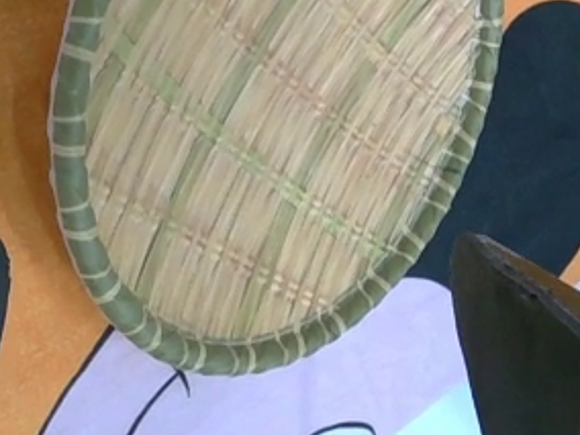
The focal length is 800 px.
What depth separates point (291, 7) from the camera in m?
0.231

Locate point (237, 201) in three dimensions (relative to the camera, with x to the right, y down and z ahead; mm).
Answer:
(-16, -5, 240)

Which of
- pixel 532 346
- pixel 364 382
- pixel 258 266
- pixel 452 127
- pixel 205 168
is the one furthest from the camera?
pixel 364 382

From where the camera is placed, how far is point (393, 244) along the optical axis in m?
0.293

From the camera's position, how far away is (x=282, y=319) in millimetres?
262

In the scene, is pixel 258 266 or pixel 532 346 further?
pixel 258 266

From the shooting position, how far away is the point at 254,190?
24.4cm

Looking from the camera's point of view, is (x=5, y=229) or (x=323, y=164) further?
(x=323, y=164)

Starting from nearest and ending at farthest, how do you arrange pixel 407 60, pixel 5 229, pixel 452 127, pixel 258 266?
pixel 5 229 → pixel 258 266 → pixel 407 60 → pixel 452 127

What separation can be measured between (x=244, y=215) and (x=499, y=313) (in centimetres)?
12.7

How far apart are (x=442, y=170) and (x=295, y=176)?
0.069 meters

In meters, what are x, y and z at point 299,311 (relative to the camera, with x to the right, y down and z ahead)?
(0.003, 0.031, 0.268)

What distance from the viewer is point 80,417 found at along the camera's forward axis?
0.772 ft

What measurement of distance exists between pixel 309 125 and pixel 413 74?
0.156ft

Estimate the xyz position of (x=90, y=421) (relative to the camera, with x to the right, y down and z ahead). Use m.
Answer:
(-0.059, 0.061, 0.238)

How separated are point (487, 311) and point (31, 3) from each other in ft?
0.395

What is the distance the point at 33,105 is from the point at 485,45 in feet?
0.549

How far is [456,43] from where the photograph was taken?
282mm

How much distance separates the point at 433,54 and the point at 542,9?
0.287 feet

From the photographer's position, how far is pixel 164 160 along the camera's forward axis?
0.212 meters

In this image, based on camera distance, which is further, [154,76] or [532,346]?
[154,76]

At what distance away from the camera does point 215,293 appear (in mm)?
239

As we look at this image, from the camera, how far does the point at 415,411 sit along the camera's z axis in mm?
379
